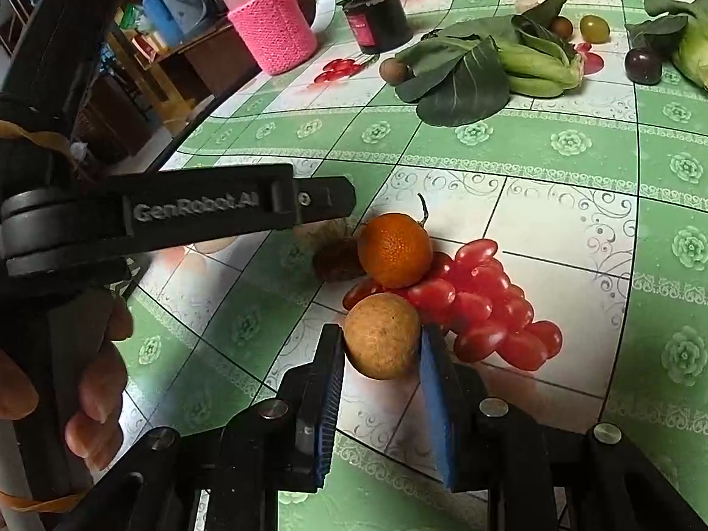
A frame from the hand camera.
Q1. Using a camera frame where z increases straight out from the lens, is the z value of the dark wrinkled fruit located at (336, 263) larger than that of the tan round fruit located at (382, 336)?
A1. Yes.

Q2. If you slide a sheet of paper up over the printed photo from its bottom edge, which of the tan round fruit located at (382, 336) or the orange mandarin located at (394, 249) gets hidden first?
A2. The tan round fruit.

